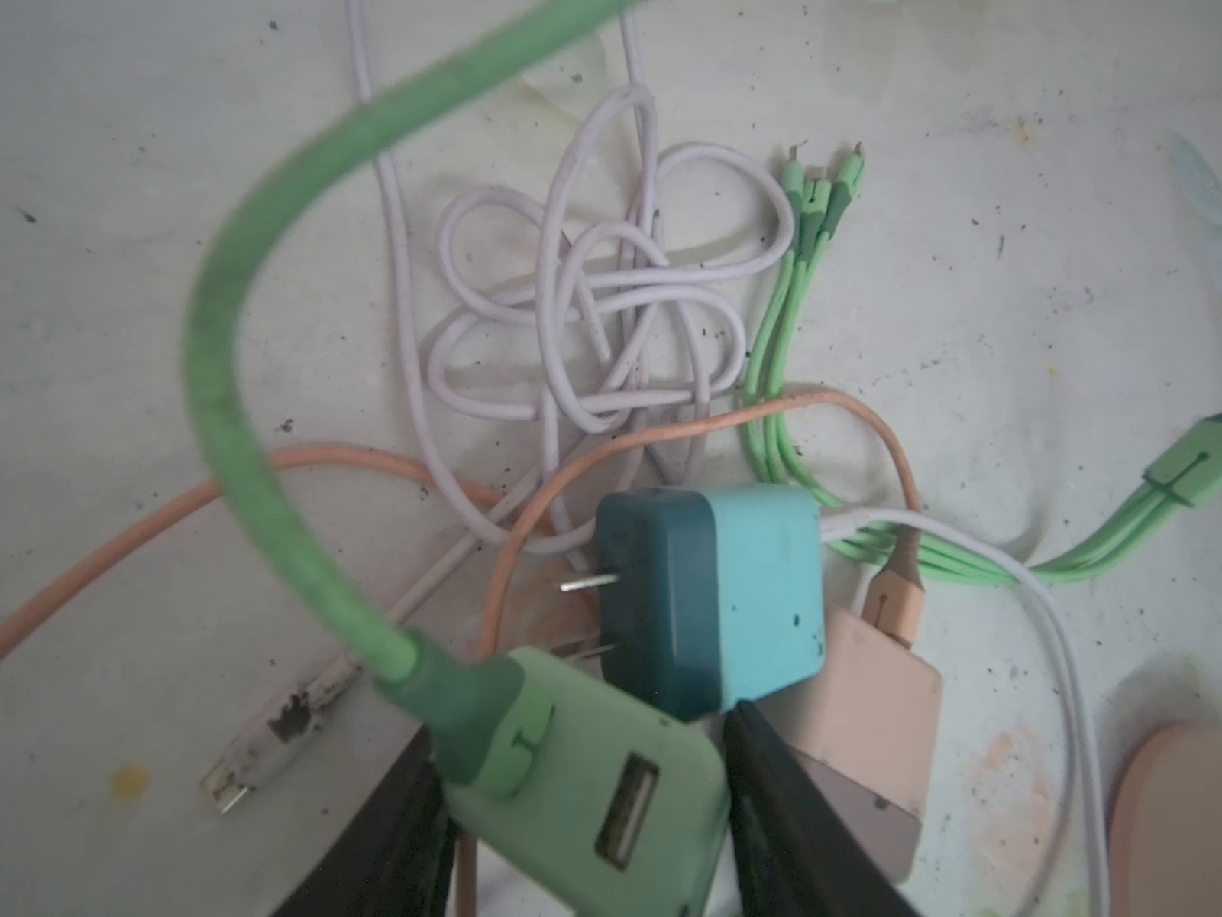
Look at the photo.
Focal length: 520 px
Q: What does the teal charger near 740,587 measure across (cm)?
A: 4.8 centimeters
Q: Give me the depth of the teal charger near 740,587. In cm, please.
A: 10.1 centimeters
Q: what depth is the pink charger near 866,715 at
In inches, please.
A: 4.6 inches
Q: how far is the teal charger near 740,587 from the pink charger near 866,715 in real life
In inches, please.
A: 1.9 inches
